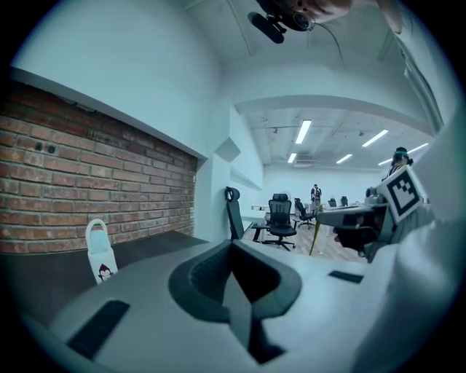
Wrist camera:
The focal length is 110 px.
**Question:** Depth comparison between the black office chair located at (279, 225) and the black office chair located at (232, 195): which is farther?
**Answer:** black office chair located at (279, 225)

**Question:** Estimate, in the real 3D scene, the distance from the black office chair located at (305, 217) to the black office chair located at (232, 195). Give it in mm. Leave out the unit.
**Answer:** 3311

